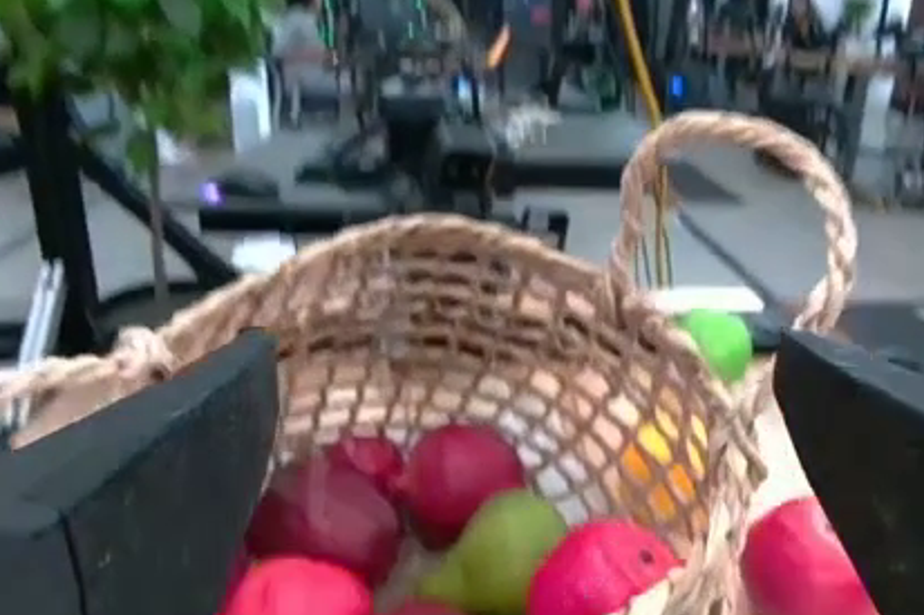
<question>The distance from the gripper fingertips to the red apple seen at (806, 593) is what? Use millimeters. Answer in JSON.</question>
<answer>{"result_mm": 386}</answer>
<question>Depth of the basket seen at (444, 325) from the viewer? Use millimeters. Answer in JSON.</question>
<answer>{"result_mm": 486}</answer>
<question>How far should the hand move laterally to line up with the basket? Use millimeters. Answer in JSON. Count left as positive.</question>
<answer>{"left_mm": 31}</answer>
